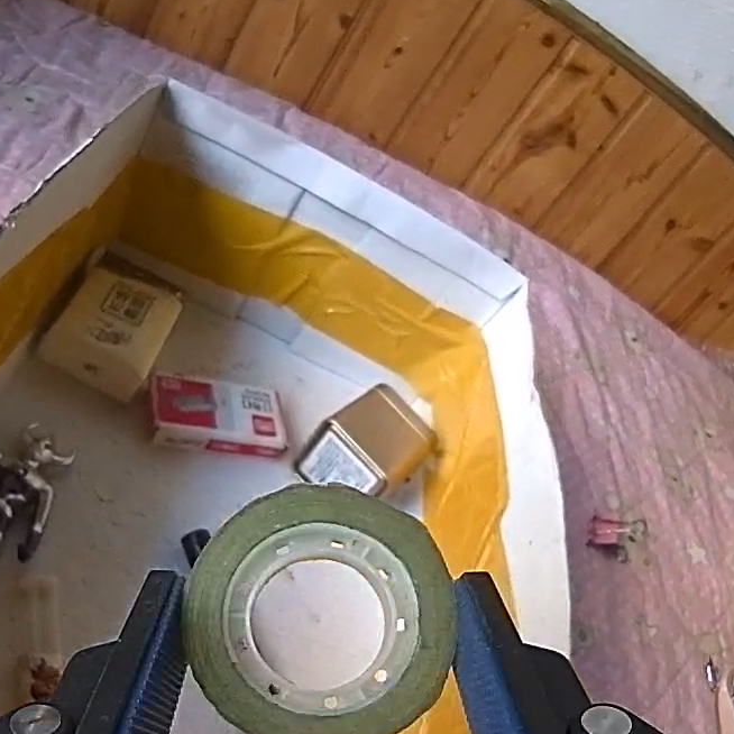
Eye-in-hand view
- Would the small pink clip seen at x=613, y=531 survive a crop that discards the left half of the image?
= yes
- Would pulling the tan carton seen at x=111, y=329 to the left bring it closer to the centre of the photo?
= no
